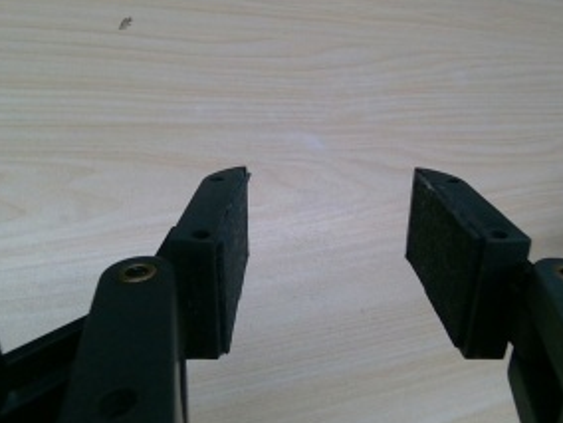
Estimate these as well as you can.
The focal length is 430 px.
How far back from the lens is the spot at (450,64) (inches)?
Answer:
14.0
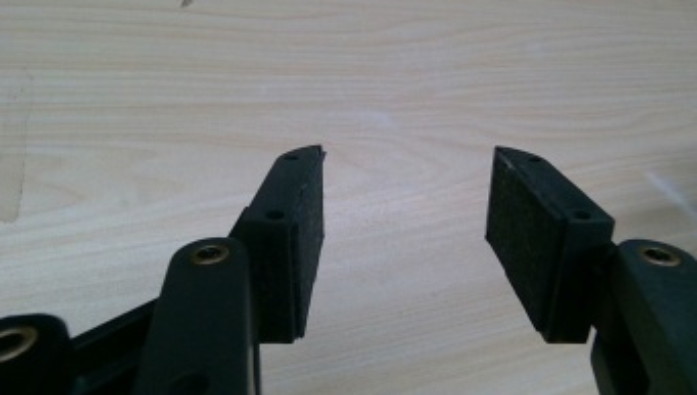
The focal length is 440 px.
How far back from the lens is the spot at (364,238) (inches)?
Answer:
8.6
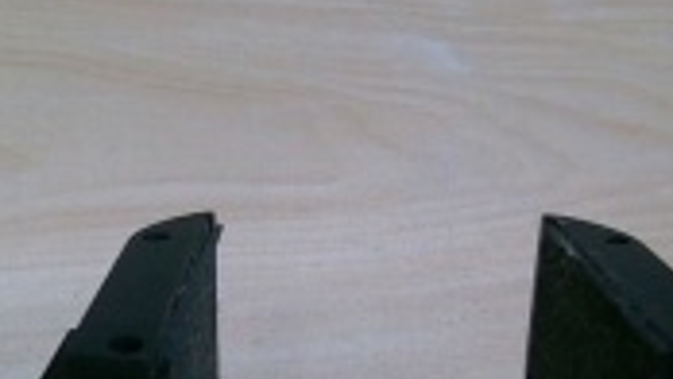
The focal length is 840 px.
How far back from the lens is the spot at (295,353) (inches)?
Answer:
6.8
